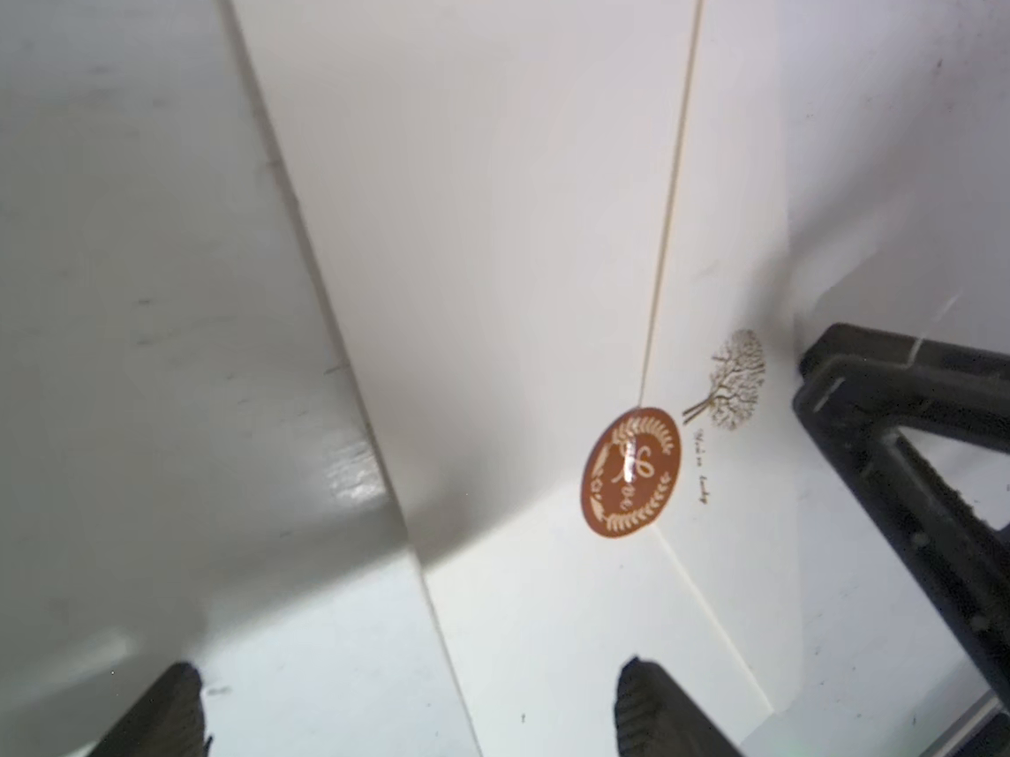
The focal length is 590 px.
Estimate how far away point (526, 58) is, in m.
0.097
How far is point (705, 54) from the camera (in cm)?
11.3
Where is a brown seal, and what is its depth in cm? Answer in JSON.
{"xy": [632, 465], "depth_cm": 13.4}
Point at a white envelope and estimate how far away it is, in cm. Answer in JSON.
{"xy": [485, 64], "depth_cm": 9.4}
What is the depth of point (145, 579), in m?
0.092
